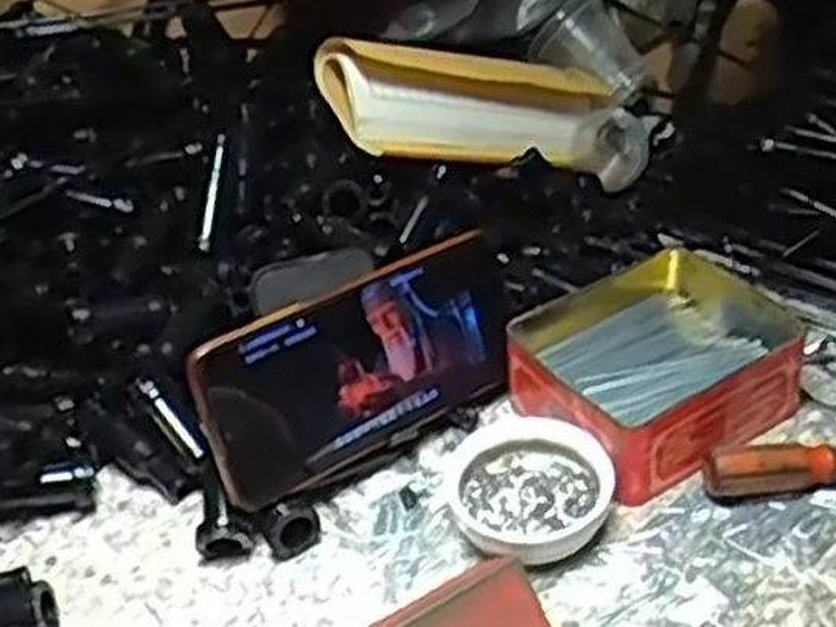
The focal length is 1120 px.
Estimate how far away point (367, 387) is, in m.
0.515
